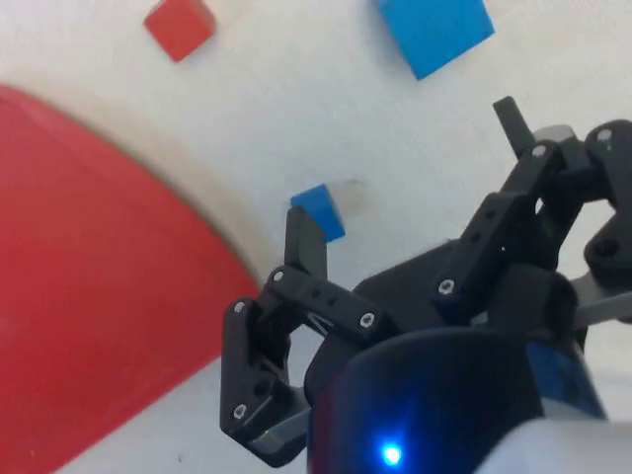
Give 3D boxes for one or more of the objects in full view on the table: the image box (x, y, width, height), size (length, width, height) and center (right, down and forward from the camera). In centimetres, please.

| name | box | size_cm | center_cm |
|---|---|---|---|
| small blue cube | [290, 185, 56, 57] | [3.1, 2.9, 3.3] | [0.2, -1.7, 42.9] |

